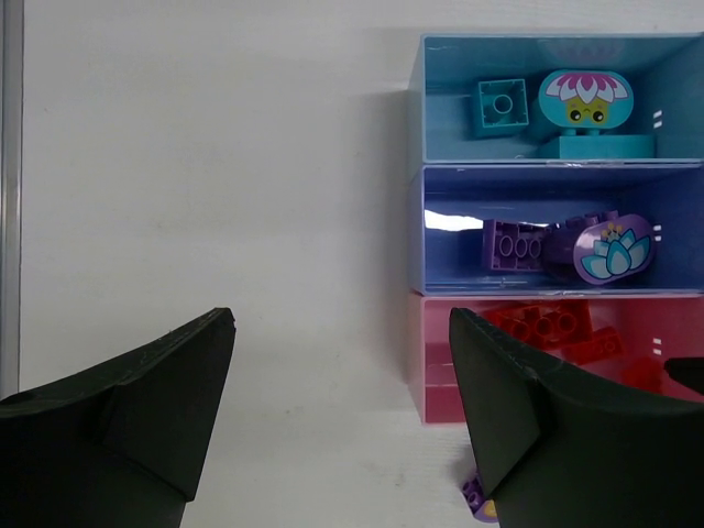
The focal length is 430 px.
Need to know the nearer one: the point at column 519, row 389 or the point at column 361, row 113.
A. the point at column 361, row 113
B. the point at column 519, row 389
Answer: B.
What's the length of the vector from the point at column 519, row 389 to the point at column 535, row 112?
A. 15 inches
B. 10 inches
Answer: B.
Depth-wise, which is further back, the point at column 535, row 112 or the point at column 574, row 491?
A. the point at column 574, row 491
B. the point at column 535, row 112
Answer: B.
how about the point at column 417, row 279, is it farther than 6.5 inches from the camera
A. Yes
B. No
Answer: A.
